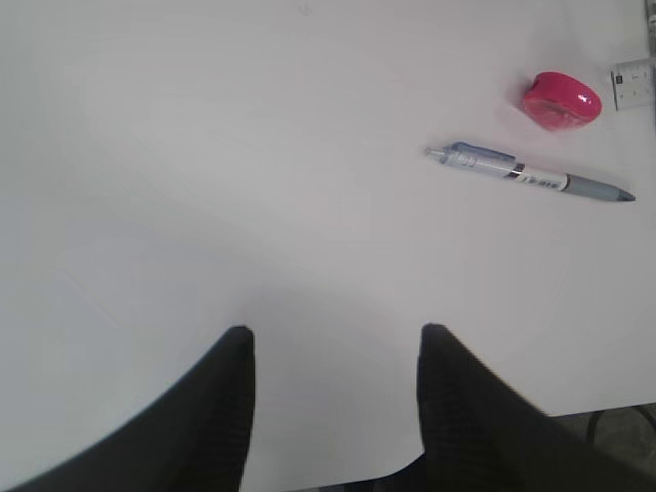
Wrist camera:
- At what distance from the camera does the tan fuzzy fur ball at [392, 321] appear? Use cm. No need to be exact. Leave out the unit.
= Not in this picture.
- Point to the pink pencil sharpener.
= [561, 99]
